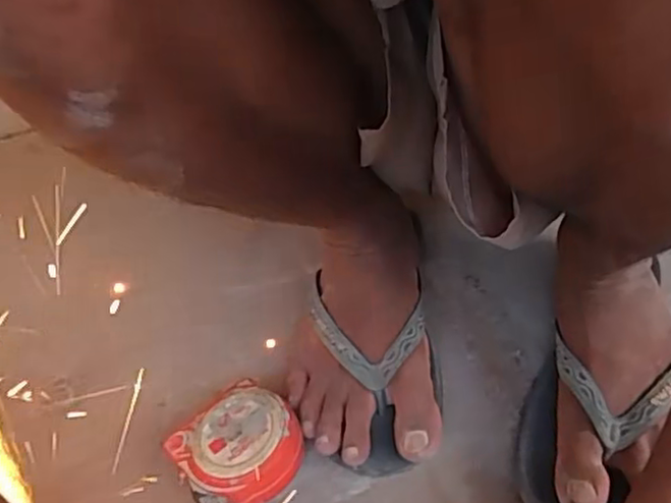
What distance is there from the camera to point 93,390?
0.547m

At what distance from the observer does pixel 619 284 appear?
16.73 inches

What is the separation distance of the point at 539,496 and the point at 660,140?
28.7 cm

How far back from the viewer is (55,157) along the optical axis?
0.740 metres

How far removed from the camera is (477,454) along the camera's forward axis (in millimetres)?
453

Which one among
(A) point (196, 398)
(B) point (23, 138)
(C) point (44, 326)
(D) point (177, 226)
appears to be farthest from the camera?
(B) point (23, 138)

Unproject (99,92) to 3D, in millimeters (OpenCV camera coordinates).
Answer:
(-77, -53, 228)

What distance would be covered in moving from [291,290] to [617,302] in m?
0.274

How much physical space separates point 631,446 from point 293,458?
21.8 cm

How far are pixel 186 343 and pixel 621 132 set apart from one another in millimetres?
446

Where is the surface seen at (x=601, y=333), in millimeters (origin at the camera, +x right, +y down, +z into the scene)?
(174, 54, 415)

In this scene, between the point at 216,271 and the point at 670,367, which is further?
the point at 216,271

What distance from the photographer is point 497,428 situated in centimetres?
46.2

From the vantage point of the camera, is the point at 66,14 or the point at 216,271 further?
the point at 216,271

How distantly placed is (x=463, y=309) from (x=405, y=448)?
13.7 centimetres

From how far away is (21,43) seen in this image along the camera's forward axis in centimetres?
20.4

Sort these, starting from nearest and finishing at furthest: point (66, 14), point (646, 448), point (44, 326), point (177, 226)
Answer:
point (66, 14) < point (646, 448) < point (44, 326) < point (177, 226)

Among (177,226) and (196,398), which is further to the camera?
(177,226)

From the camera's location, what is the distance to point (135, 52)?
8.91 inches

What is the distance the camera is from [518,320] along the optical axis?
1.694ft

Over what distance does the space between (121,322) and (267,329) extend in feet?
0.420

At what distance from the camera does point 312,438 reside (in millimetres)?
462

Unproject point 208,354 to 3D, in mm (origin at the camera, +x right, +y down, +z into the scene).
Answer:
(-98, 81, 555)
